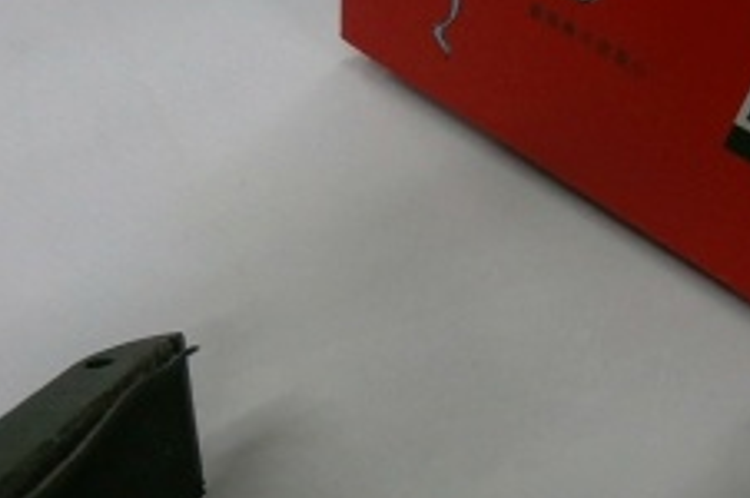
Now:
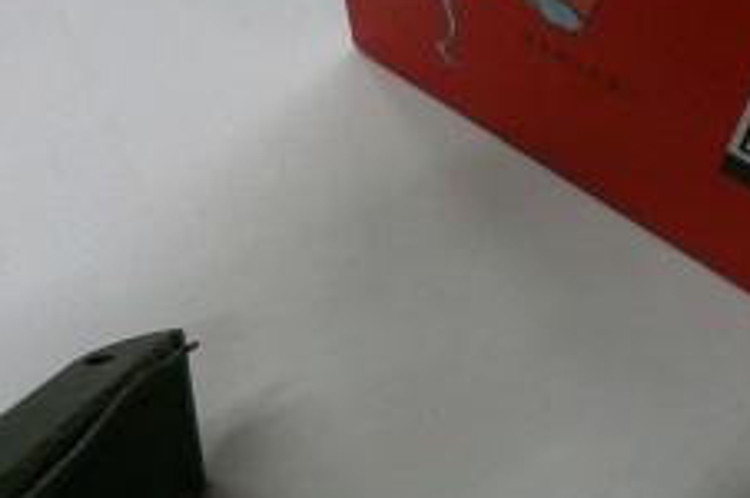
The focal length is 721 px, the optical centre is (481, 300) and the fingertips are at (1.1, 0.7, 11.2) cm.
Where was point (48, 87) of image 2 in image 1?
[92, 70]
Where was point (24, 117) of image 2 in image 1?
[71, 99]
